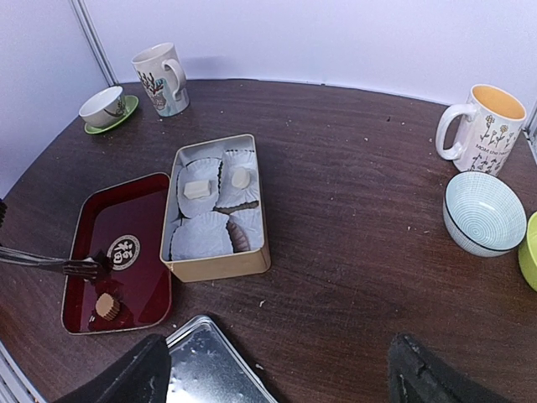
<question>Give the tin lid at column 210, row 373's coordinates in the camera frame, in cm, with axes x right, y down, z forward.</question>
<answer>[-6.2, 17.3, 24.4]</answer>
